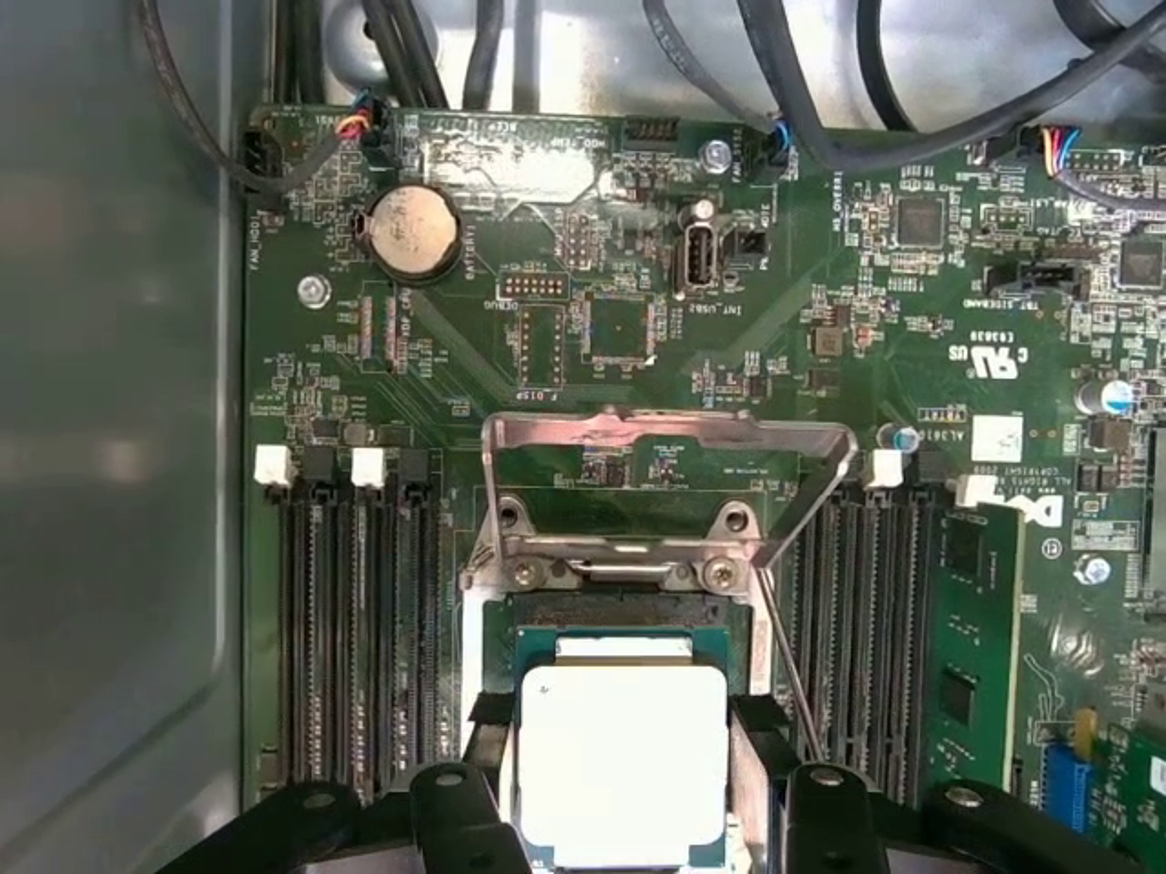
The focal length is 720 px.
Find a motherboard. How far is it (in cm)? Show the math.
Pixel: (556, 272)
Edges: (247, 443), (1153, 512)
Span in the image = √((1153 - 247)² + (512 - 443)²) = 909 px
True span ≈ 22.8 cm
Distance = focal length × true span / span in the image = 720 × 22.8 / 909 = 18.1 cm
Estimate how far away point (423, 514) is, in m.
0.173
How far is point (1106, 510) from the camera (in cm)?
18.4
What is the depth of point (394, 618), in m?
0.173
